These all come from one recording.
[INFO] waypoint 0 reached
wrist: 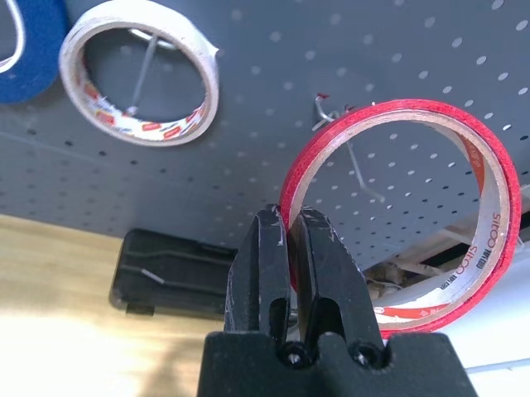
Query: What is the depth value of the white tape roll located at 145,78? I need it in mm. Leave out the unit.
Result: 197
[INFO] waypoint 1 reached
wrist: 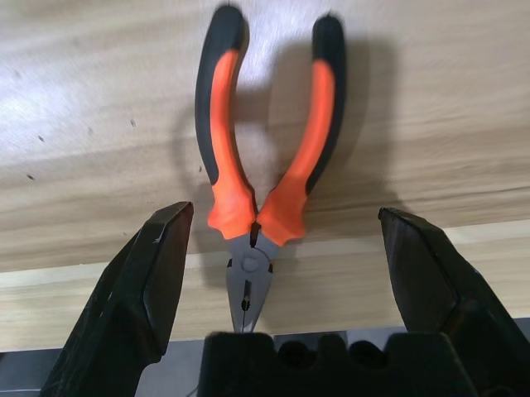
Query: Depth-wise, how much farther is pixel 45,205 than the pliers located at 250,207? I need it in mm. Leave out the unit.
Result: 26
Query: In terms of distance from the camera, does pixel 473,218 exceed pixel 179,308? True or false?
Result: False.
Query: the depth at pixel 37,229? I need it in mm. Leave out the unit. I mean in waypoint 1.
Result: 179
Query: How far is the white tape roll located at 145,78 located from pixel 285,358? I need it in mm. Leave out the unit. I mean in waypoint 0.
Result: 184
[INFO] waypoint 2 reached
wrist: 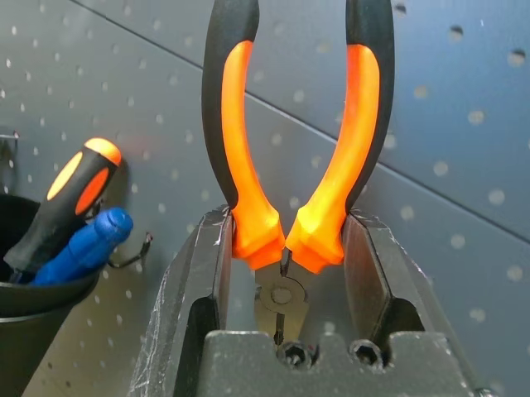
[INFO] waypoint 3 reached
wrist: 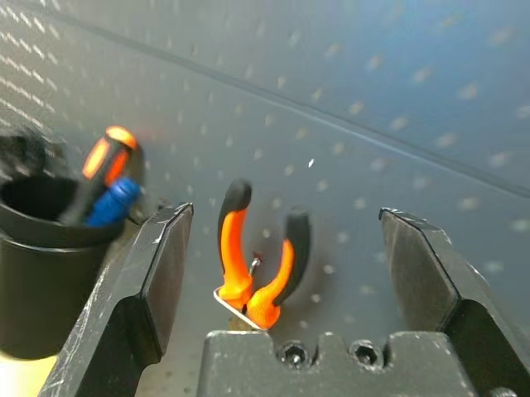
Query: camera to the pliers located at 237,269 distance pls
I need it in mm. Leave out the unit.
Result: 215
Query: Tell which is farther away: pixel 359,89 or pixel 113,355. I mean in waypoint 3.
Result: pixel 359,89
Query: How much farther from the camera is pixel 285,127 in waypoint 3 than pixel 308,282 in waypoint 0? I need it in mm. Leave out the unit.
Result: 124
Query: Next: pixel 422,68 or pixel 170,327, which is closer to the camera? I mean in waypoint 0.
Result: pixel 422,68
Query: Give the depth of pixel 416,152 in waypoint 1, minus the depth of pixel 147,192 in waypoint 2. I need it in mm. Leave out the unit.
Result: -61
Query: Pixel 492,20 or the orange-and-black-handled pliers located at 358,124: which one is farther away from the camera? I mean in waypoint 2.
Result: pixel 492,20
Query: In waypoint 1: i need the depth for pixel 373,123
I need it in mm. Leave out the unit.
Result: 152
